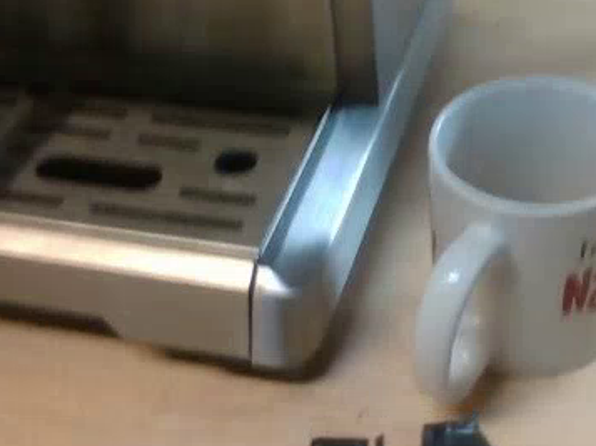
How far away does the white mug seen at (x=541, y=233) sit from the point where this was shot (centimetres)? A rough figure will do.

Maybe 35 centimetres.

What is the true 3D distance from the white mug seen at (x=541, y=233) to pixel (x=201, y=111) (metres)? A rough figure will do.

The distance is about 0.18 metres.

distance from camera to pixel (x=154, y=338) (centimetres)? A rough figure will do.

Roughly 42 centimetres.

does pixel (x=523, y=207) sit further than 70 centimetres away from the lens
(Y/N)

N

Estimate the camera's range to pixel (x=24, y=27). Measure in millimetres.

Approximately 513 millimetres.

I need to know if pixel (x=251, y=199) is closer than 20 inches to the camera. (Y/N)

Y

